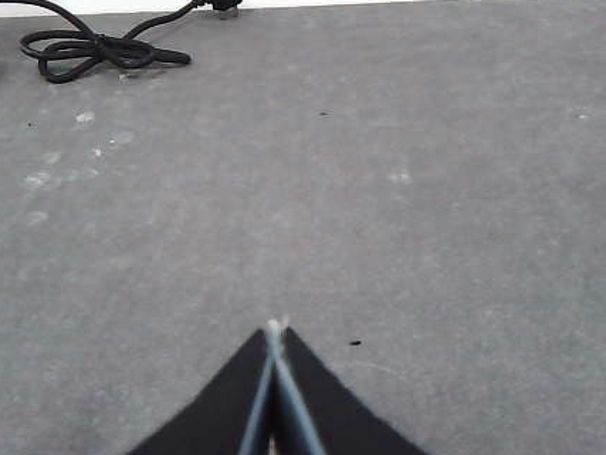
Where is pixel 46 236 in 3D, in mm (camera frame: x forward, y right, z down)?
(358, -146, 5)

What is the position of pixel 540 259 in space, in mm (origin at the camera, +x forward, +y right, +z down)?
(340, 123, 17)

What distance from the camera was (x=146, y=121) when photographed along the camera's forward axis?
48.3cm

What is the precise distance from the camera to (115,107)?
504 mm

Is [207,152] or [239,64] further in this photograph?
[239,64]

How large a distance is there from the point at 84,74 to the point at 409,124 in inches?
11.57

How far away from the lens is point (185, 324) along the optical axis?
0.30 m

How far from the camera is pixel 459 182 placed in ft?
1.32

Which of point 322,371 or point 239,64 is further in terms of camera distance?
point 239,64

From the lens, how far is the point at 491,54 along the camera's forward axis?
585 millimetres

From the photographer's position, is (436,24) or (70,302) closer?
(70,302)

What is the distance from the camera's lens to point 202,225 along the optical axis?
367mm

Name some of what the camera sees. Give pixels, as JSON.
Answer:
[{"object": "cord", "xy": [97, 43]}]

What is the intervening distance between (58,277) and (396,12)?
50.6 cm

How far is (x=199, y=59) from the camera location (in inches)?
23.31

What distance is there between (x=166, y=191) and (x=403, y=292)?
0.17m

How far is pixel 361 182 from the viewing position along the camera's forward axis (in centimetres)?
40.5

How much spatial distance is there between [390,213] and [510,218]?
0.07 meters
